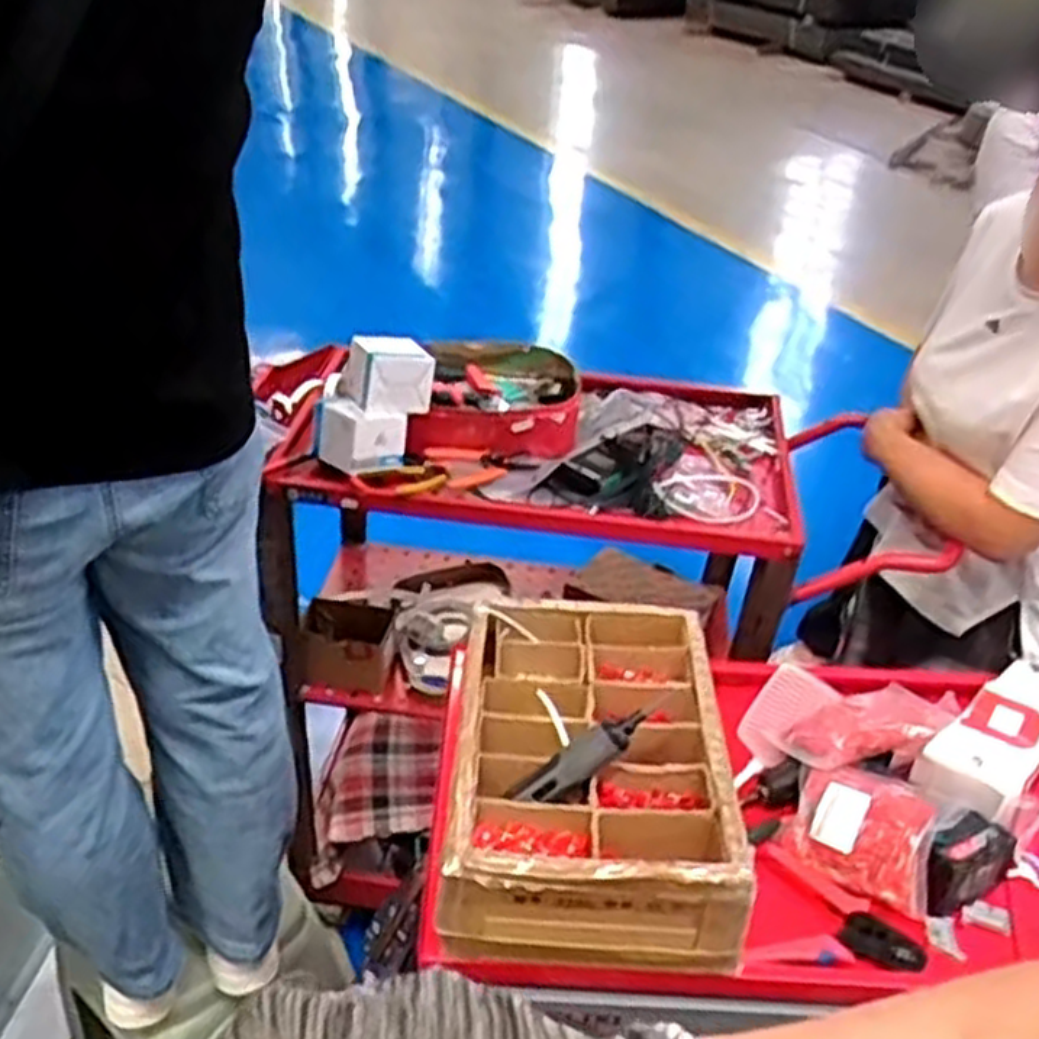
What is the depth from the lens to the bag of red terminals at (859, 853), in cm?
102.5
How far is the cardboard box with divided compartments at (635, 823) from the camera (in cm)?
101.5
